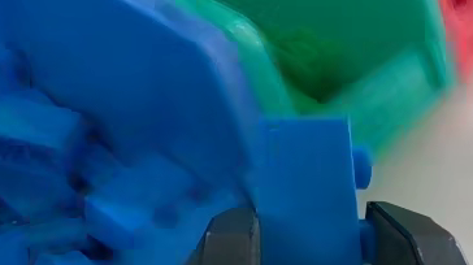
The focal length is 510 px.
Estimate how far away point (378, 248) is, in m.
0.090
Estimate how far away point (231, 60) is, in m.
0.138
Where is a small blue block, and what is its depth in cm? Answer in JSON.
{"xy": [308, 218], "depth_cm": 9.5}
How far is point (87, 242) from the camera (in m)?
0.163
